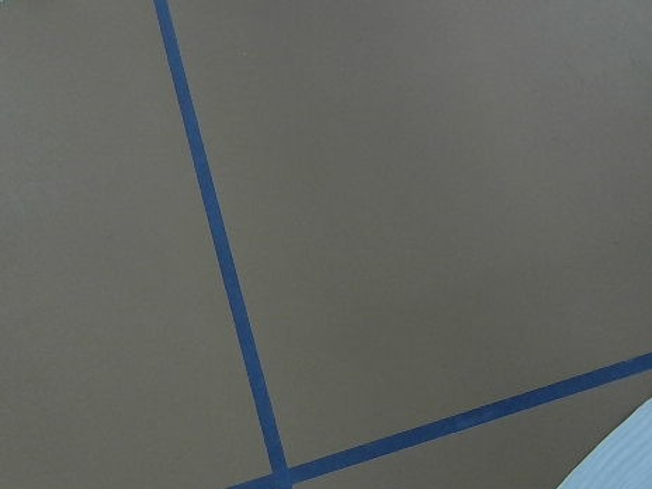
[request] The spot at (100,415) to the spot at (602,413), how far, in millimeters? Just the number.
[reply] 322
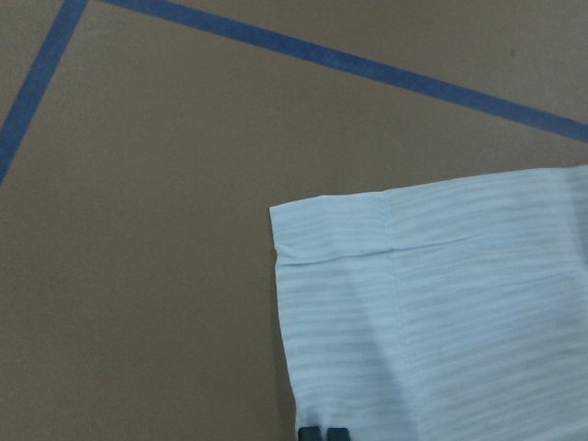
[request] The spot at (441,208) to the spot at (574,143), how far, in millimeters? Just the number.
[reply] 79
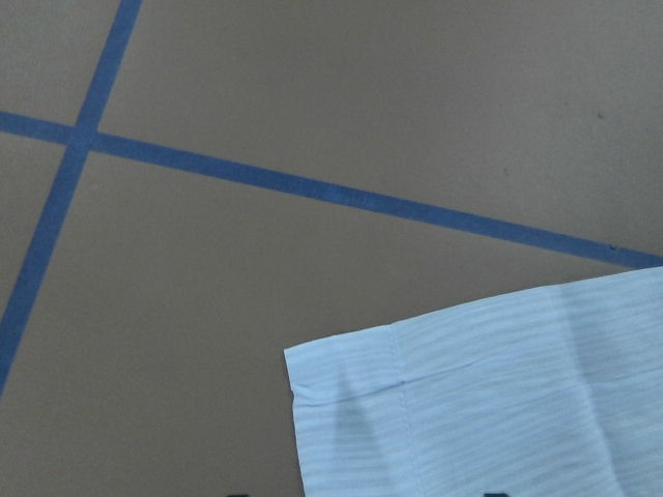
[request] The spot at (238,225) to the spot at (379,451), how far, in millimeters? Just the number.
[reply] 116
